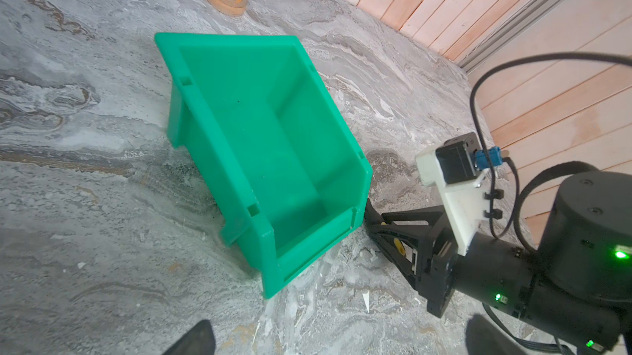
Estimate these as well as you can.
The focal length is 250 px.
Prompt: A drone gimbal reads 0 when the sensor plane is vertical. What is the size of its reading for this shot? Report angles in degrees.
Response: roughly 52°

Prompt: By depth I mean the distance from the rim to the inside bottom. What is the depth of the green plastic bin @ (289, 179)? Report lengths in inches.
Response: roughly 3.1 in

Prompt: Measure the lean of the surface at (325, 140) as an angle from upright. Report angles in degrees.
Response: roughly 3°

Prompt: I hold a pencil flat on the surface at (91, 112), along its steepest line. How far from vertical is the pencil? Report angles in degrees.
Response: roughly 90°

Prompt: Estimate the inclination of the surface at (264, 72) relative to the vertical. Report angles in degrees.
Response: roughly 5°

